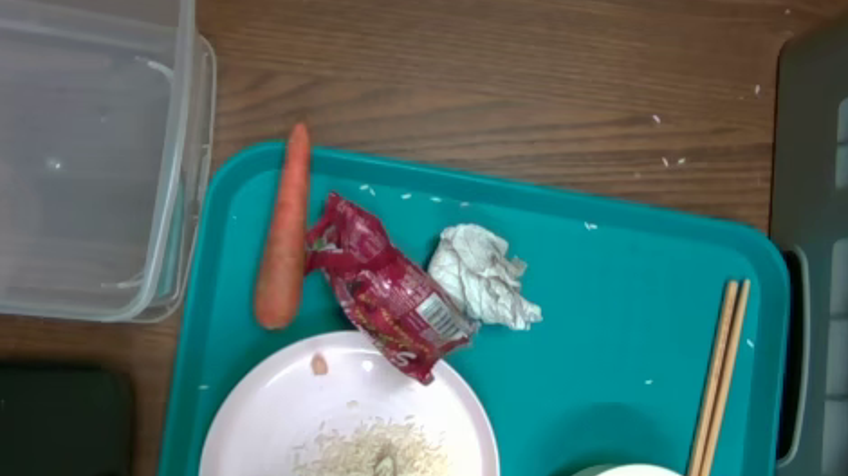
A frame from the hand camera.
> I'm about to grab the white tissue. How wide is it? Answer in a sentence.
My estimate is 42 millimeters.
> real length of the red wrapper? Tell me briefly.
Best guess, 115 millimeters.
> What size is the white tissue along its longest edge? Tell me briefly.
77 millimeters end to end.
